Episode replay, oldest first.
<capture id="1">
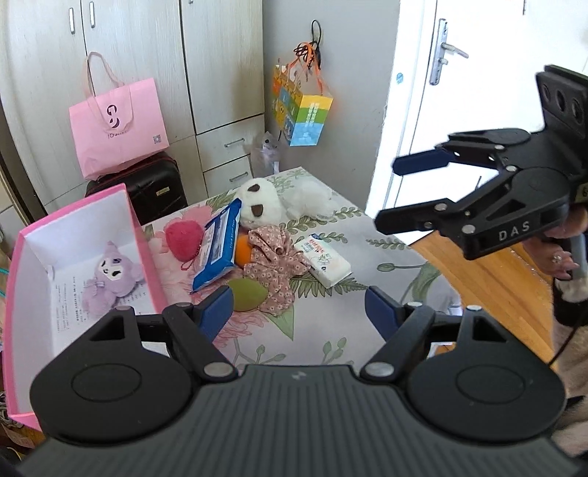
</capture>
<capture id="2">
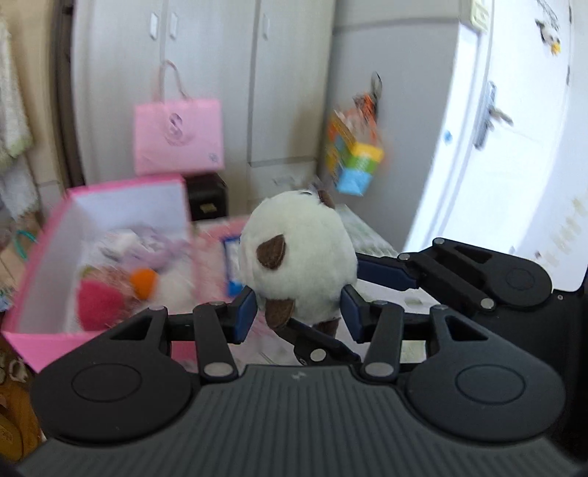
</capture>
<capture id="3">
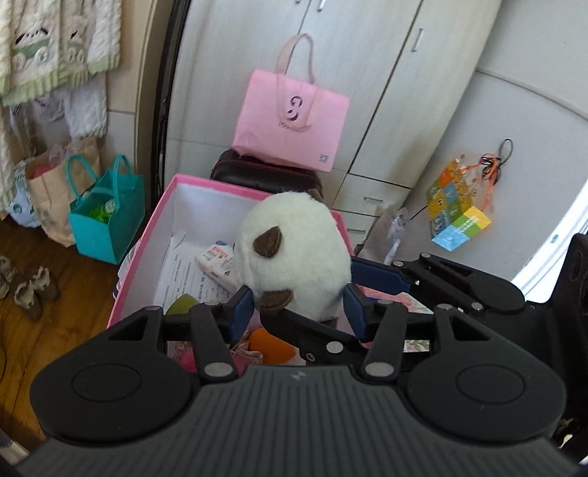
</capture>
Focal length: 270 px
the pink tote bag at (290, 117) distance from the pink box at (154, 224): 25.0 inches
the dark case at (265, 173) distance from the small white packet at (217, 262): 21.6 inches
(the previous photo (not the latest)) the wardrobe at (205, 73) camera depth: 33.7 inches
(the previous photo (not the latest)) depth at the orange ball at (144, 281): 11.3 inches
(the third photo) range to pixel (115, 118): 33.5 inches
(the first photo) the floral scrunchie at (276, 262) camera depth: 13.2 inches
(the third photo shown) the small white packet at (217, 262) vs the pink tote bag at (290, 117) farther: The pink tote bag
